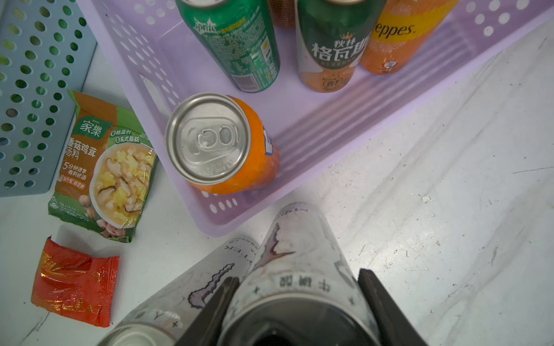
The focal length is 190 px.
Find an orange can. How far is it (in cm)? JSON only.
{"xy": [222, 149], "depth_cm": 11.9}
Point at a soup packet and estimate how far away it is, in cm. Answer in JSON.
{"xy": [102, 184], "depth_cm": 23.6}
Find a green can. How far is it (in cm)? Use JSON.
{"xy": [231, 25], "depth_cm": 13.5}
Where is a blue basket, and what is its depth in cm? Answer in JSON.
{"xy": [58, 60], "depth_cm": 22.2}
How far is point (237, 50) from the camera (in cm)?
15.7
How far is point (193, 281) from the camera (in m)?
0.128
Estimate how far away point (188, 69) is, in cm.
23.8
